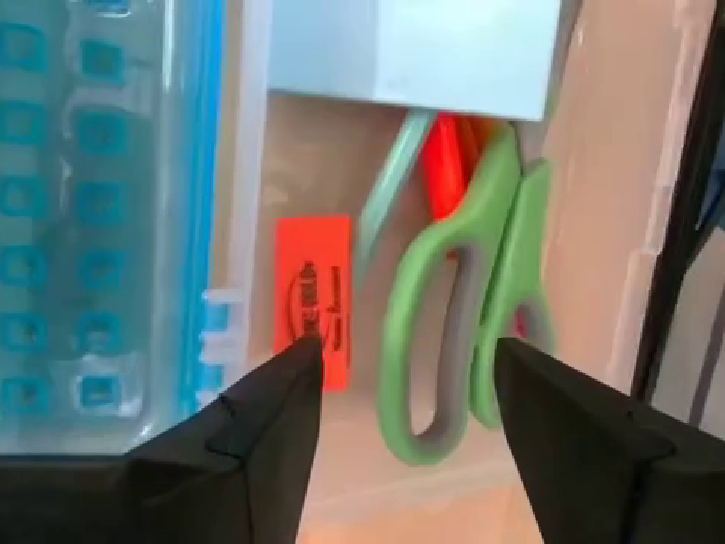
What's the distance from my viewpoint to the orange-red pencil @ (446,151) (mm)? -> 145 mm
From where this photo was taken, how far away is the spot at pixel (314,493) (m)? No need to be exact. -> 0.18 m
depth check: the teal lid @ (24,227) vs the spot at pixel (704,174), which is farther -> the spot at pixel (704,174)
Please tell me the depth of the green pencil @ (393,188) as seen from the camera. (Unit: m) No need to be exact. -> 0.14 m
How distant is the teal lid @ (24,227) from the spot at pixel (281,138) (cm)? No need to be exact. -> 7 cm
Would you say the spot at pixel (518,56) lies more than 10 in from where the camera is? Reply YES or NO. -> NO
